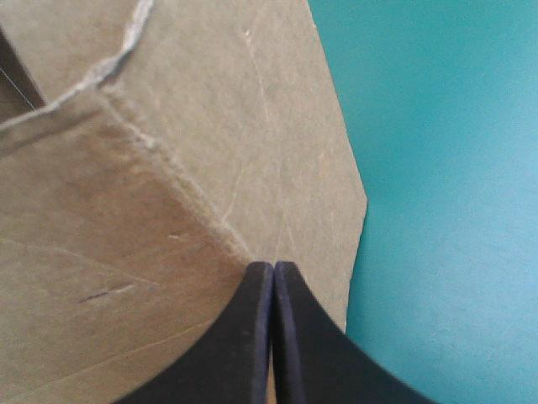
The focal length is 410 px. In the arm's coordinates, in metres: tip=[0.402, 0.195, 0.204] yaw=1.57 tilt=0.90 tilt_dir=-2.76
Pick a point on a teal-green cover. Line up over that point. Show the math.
Teal-green cover: pixel (435, 77)
Going straight down, the gripper lands at: (361, 334)
Gap right in the image ≈ 0.059 m
Gap up in the image ≈ 0.152 m
Image right, in the arm's axes = (cos(yaw), sin(yaw)) = (cos(1.57), sin(1.57)) = (0.001, 1.000)
Image up, in the arm's axes = (-sin(yaw), cos(yaw)) = (-1.000, 0.001)
Move = gap right * image right + gap up * image up = 0.059 * (0.001, 1.000) + 0.152 * (-1.000, 0.001) = (-0.152, 0.059) m
Target = tip + move = (0.402, 0.195) + (-0.152, 0.059) = (0.250, 0.254) m
Length of the move = sqrt((-0.152)^2 + 0.059^2) = 0.163 m
Lined up before the move (within 0.02 m)? 0.163 >= 0.02, so no
